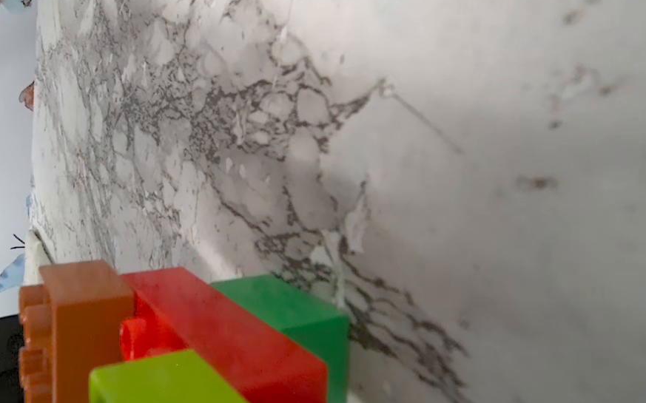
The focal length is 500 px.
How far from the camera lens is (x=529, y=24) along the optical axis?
0.276 ft

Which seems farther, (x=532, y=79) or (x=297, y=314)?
(x=297, y=314)

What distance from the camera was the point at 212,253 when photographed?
16.6 cm

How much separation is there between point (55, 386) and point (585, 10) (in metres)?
0.116

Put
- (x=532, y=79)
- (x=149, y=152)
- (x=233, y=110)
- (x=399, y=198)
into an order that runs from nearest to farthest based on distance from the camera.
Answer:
(x=532, y=79)
(x=399, y=198)
(x=233, y=110)
(x=149, y=152)

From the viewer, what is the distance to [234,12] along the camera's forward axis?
0.493 feet

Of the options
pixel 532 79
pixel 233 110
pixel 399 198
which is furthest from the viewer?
pixel 233 110

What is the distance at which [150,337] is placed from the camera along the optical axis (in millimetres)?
104

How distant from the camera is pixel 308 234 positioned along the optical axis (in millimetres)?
127

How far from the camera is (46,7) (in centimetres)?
43.6

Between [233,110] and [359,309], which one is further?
[233,110]

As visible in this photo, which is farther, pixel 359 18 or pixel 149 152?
pixel 149 152

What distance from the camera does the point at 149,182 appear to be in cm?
21.2

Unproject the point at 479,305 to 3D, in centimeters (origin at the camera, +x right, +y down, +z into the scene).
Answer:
(2.4, 1.5, 9.3)

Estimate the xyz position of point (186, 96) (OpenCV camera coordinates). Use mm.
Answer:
(-51, -37, 178)

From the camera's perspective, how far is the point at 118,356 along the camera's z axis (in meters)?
0.110

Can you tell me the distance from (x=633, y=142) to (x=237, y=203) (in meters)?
0.101

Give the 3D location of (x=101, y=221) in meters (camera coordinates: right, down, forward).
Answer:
(-0.133, 0.012, 0.279)

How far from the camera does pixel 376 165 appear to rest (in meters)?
0.109

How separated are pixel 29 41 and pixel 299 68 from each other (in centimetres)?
57.3

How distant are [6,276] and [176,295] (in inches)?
26.81

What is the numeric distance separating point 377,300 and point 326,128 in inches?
1.47

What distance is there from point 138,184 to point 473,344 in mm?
172
